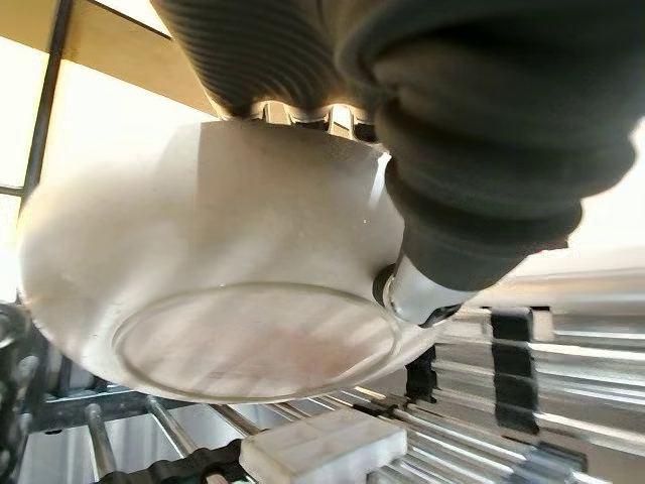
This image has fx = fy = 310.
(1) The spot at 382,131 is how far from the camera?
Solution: Roughly 60 mm from the viewpoint.
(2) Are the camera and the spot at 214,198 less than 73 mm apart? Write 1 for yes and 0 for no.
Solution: 0
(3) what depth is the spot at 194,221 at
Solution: Its depth is about 105 mm.
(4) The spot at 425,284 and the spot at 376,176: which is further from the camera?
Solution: Probably the spot at 376,176.
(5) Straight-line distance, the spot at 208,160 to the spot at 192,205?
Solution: roughly 15 mm
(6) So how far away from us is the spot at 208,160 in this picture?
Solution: 102 mm.
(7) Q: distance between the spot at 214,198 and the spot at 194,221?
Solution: It's about 10 mm.
